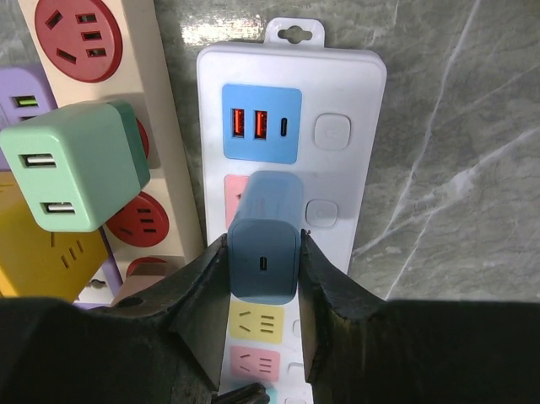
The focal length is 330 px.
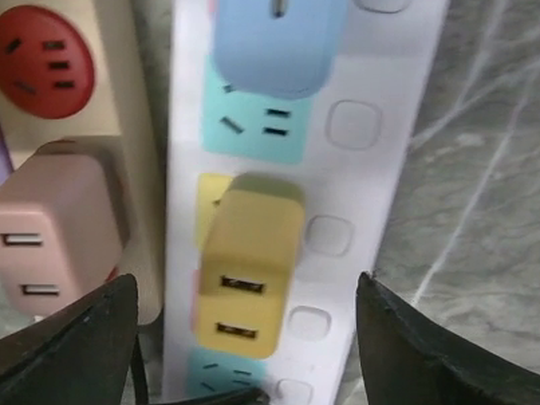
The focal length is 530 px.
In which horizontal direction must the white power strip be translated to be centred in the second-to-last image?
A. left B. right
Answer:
A
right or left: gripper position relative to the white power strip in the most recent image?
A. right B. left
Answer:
B
